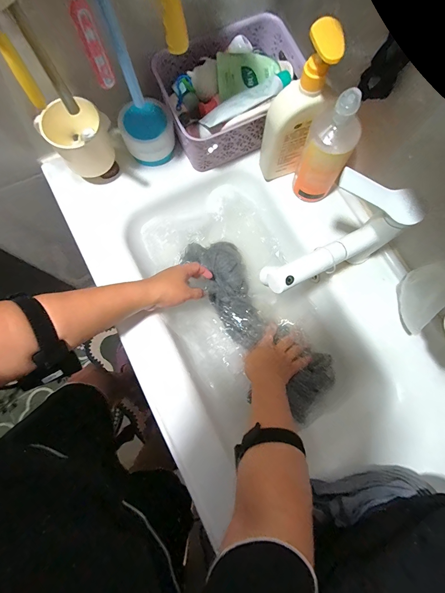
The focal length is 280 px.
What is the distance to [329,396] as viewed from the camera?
518 mm

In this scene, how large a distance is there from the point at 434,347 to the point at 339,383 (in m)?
0.162

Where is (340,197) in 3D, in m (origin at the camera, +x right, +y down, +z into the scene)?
(0.218, -0.184, 0.525)

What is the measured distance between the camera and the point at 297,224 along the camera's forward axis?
1.848 feet

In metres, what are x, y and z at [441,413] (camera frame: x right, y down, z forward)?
(0.348, 0.186, 0.450)

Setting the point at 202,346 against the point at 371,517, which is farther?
the point at 202,346

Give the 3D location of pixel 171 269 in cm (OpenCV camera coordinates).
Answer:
(-8.1, -4.2, 45.0)

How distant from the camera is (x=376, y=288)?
501 mm

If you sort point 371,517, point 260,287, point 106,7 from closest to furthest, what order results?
1. point 106,7
2. point 371,517
3. point 260,287

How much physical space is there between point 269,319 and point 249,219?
0.207 meters

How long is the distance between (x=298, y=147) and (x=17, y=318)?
458mm

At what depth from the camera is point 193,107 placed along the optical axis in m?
0.487

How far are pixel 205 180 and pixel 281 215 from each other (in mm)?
165

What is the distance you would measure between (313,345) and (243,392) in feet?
0.532

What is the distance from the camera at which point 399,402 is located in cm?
46.5

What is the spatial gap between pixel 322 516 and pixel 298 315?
1.023ft

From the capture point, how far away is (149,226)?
0.553m

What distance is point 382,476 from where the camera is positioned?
1.279 feet

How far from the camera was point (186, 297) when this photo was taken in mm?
434

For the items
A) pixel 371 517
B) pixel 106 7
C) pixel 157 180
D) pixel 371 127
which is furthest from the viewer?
pixel 157 180

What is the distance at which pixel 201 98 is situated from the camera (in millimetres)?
480

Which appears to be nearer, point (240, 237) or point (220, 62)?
point (220, 62)

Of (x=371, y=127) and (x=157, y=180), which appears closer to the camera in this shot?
(x=371, y=127)
